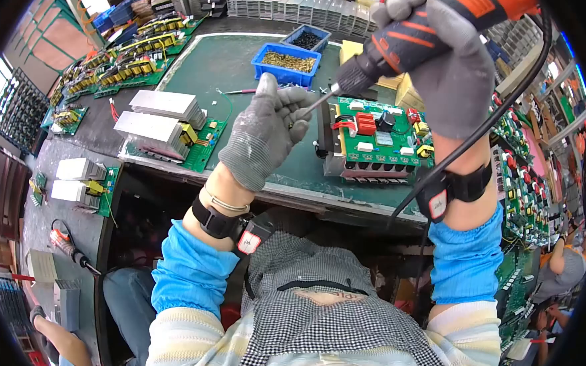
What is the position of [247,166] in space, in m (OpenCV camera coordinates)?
(-0.049, -0.019, 0.219)

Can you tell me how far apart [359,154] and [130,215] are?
999 millimetres

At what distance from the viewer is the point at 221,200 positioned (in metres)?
0.232

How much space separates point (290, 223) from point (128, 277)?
49.0 cm

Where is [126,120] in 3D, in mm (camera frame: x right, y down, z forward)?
(-333, -126, 296)

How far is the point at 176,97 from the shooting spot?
319mm

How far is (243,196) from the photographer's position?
247mm

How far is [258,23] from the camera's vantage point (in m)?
0.550

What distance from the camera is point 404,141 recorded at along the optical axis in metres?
0.308

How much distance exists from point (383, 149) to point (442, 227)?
15.0 cm

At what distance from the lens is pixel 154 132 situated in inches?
11.50

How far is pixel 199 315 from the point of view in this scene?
18.7 centimetres

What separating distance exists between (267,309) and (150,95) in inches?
17.57

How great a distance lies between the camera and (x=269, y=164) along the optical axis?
23.9 centimetres

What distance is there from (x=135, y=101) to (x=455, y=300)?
0.653 m

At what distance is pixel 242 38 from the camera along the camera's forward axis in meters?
0.514

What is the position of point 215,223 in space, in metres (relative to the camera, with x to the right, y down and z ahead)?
(-0.094, 0.049, 0.232)
